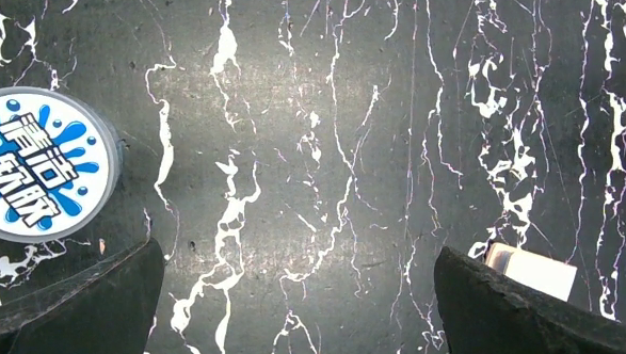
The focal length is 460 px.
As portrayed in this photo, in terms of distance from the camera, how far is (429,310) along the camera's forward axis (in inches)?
13.29

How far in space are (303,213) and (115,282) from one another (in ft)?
0.630

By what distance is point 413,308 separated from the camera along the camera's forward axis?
333mm

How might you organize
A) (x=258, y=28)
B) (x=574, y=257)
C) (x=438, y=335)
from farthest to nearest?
(x=574, y=257)
(x=438, y=335)
(x=258, y=28)

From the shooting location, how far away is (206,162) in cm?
27.5

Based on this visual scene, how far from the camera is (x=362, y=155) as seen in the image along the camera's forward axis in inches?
12.13

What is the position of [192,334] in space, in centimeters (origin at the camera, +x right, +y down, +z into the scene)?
(-7.5, 9.8, 28.2)

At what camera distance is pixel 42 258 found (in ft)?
0.820

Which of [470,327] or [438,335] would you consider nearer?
[470,327]

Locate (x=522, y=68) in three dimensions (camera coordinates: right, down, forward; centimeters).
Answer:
(15.3, -7.9, 34.4)

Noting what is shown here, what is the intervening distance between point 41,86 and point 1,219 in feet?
0.300

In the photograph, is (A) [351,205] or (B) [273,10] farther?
(A) [351,205]

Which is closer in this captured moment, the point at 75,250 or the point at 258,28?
the point at 75,250

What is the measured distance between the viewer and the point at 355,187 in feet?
1.013

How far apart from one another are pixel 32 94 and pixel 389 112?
20.9cm

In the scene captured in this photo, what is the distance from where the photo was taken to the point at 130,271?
12.1 cm

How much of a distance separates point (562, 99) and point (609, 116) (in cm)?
5.2

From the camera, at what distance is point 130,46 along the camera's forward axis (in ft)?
0.840

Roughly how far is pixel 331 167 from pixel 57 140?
0.540 ft

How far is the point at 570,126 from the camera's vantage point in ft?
1.194

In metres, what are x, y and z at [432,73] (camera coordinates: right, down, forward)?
(0.081, -0.071, 0.320)

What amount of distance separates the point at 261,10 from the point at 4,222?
7.04 inches

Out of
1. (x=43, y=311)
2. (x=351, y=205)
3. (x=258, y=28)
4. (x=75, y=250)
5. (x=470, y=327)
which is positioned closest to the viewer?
(x=43, y=311)
